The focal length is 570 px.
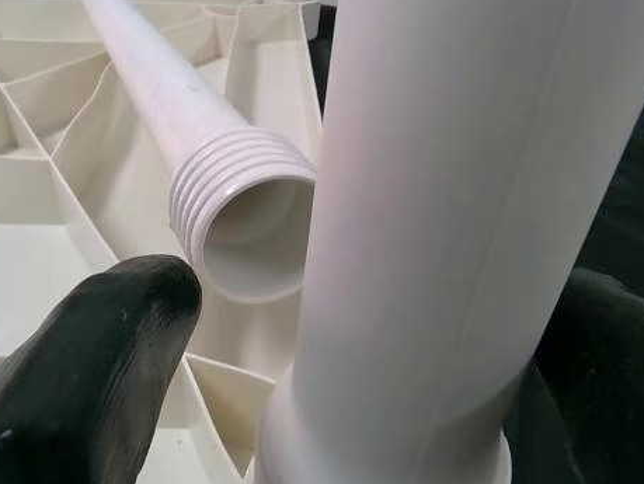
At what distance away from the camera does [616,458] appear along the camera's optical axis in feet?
0.229

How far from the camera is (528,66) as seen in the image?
53 millimetres

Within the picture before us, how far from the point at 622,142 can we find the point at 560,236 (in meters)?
0.012

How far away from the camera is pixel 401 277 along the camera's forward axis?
0.063 meters

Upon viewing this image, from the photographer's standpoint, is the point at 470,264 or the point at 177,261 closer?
the point at 470,264

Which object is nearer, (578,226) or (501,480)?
(578,226)

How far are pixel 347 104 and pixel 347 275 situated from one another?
0.77 inches

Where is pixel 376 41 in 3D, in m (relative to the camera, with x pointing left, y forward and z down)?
(-0.005, 0.056, -0.020)

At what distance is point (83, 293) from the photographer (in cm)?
7.4

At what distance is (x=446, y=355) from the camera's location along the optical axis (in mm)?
68

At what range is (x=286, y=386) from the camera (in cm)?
9.0

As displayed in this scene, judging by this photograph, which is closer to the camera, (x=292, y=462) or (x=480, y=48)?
(x=480, y=48)

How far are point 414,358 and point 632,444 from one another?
0.027 meters

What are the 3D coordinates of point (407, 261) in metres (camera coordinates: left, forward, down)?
(-0.009, 0.062, 0.002)

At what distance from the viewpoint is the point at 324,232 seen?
71mm

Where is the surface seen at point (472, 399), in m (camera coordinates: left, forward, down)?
(-0.019, 0.072, 0.020)

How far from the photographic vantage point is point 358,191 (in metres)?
0.063

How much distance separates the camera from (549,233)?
0.061m
